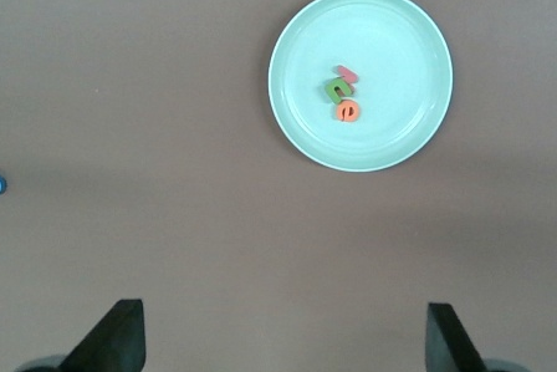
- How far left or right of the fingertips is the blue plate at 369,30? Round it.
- 7 centimetres right
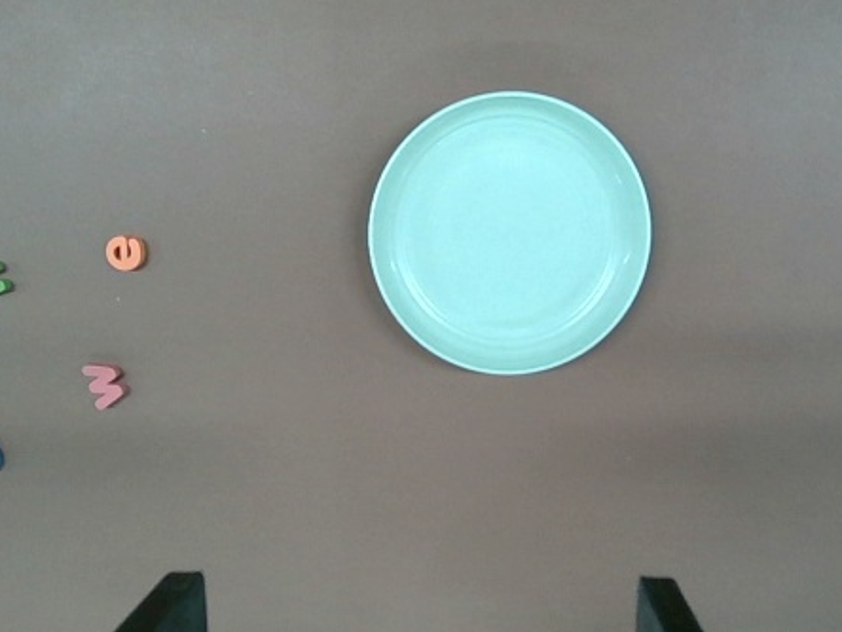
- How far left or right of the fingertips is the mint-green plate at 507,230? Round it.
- 4 centimetres right
